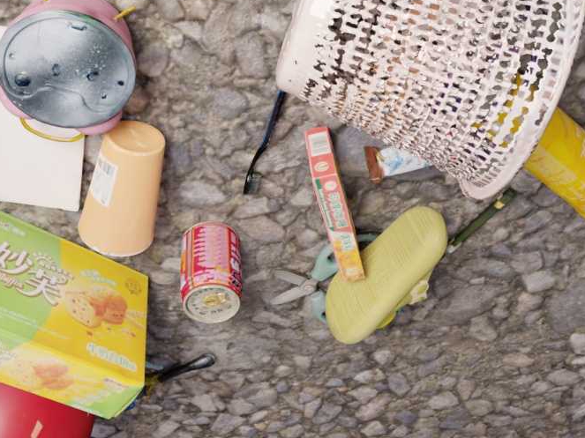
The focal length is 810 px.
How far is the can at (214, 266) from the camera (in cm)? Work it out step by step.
Edge pixels: (211, 222), (210, 323)
True span across the line of sight: about 11.0 cm
Apparent span = sqrt((211 - 210)^2 + (323 - 222)^2) = 101 px
Depth = focal length * true span / apparent span = 810 * 11.0 / 101 = 88.2 cm
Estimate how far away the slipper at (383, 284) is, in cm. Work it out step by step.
Edge pixels: (329, 330), (445, 224)
True span across the line of sight: about 17.3 cm
Apparent span = sqrt((445 - 329)^2 + (330 - 224)^2) = 157 px
Depth = focal length * true span / apparent span = 810 * 17.3 / 157 = 89.3 cm
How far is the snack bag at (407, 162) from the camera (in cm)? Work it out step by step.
Edge pixels: (369, 177), (440, 171)
True span across the line of sight: about 7.5 cm
Apparent span = sqrt((440 - 369)^2 + (177 - 171)^2) = 71 px
Depth = focal length * true span / apparent span = 810 * 7.5 / 71 = 85.6 cm
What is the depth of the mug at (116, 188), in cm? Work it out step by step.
Edge pixels: (130, 120), (112, 257)
True span across the line of sight: about 13.8 cm
Apparent span = sqrt((130 - 112)^2 + (257 - 120)^2) = 138 px
Depth = focal length * true span / apparent span = 810 * 13.8 / 138 = 81.0 cm
